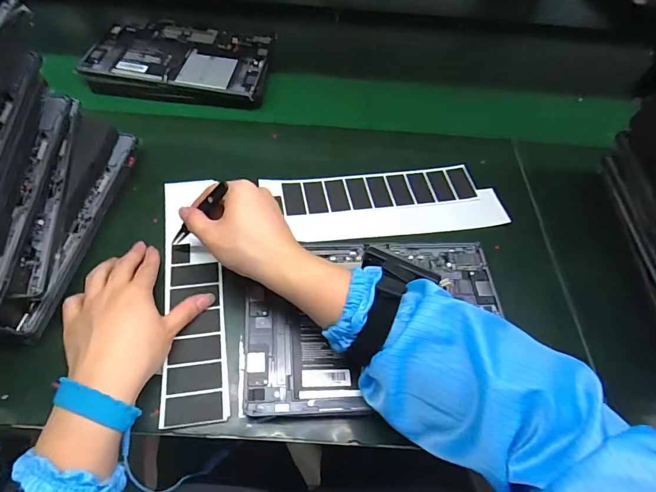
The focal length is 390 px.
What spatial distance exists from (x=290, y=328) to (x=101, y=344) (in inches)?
6.34

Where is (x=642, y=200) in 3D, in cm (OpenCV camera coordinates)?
(31.7, -4.6, 42.1)

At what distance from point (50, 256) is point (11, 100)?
141 mm

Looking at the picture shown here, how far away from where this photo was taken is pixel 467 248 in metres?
0.439

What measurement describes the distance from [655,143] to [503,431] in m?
0.335

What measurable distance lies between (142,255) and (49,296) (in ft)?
0.290

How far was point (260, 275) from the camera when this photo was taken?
1.037 feet

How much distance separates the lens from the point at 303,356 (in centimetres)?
35.9

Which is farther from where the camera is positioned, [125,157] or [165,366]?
[125,157]

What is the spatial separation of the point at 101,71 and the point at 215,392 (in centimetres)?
47.8

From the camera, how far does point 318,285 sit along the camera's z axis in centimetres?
31.3

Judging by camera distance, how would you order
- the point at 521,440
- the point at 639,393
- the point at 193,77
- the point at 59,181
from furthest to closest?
the point at 193,77 → the point at 639,393 → the point at 59,181 → the point at 521,440

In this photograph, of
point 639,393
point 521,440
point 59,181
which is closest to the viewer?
point 521,440

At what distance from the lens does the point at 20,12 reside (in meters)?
0.305

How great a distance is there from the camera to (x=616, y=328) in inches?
18.20

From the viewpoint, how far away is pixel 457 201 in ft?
1.612

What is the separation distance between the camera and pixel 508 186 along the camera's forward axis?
50.8cm

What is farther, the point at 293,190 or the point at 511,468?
the point at 293,190

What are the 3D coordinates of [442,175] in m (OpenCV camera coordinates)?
(0.145, -0.090, 0.514)

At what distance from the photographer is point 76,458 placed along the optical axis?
0.861 feet

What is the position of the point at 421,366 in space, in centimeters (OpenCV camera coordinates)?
(6.6, 8.6, 28.5)

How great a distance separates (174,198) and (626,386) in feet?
1.774
